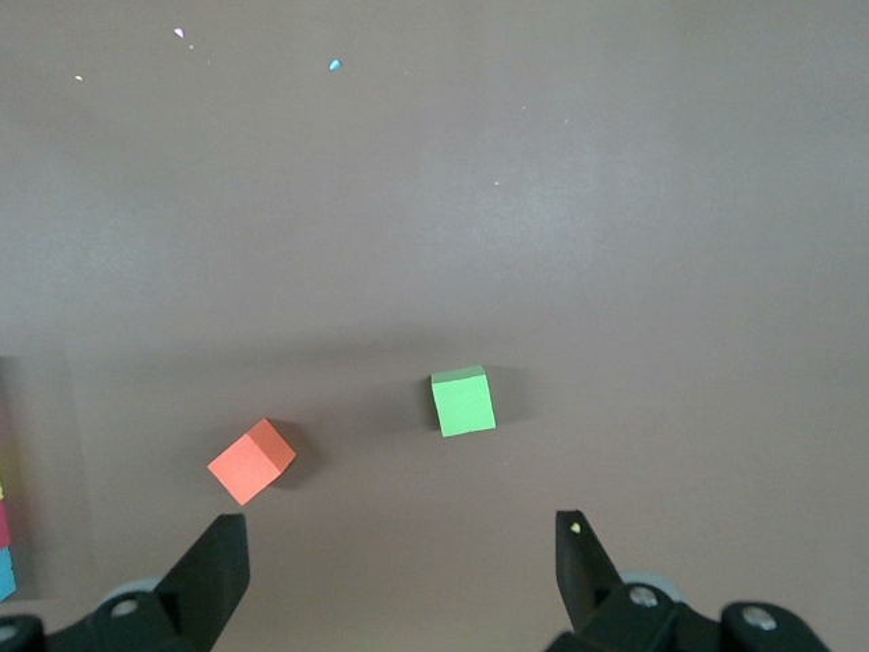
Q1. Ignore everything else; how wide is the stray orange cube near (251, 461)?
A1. Approx. 80 mm

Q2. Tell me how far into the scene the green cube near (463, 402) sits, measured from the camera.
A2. Approx. 563 mm

